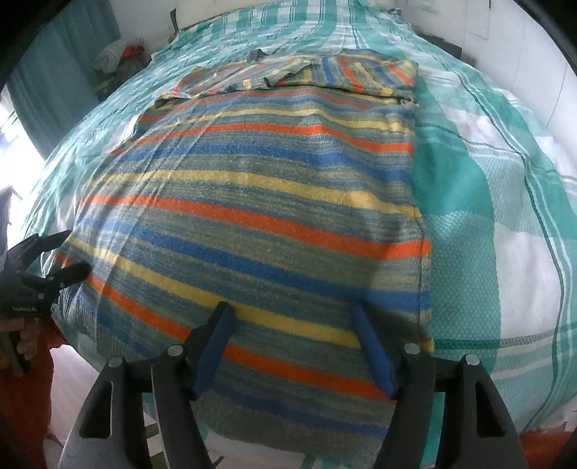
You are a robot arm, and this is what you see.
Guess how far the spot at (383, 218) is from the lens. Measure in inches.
4.4
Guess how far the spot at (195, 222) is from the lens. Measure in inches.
5.0
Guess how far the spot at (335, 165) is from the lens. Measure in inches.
5.2
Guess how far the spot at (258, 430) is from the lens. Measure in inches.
3.1
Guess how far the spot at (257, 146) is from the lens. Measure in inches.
6.0
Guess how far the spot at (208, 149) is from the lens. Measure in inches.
6.3
